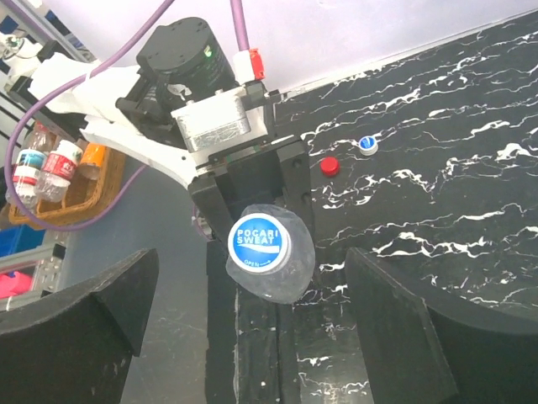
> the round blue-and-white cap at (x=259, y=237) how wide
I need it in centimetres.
approx. 2.9 centimetres
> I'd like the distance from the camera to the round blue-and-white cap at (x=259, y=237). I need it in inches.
approx. 7.0 inches
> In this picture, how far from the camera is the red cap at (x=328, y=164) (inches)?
approx. 24.9 inches
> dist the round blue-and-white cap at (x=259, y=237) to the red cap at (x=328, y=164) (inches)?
approx. 18.8 inches
